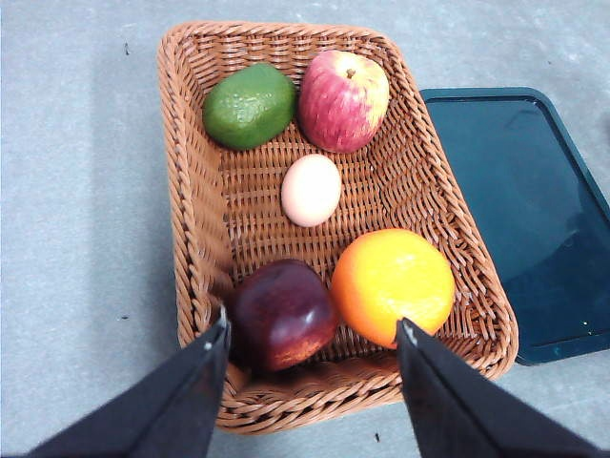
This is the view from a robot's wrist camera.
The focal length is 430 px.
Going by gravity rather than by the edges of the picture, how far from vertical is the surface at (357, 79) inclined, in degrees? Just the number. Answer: 85
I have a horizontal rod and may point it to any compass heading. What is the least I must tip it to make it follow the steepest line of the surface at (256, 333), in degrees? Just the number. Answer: 42
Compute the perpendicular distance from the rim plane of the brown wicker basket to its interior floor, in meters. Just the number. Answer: 0.056
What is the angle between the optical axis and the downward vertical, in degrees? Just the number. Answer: 30
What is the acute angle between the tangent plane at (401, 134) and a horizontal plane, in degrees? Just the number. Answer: 66
